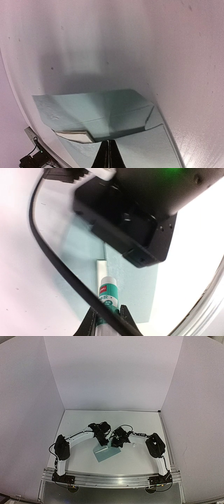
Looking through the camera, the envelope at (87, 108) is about eleven centimetres away.
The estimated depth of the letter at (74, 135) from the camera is fourteen centimetres.
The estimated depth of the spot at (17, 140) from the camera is forty-six centimetres.
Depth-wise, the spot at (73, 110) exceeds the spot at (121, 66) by five centimetres.
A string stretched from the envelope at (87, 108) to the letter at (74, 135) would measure six centimetres.
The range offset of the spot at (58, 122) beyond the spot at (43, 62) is four centimetres.
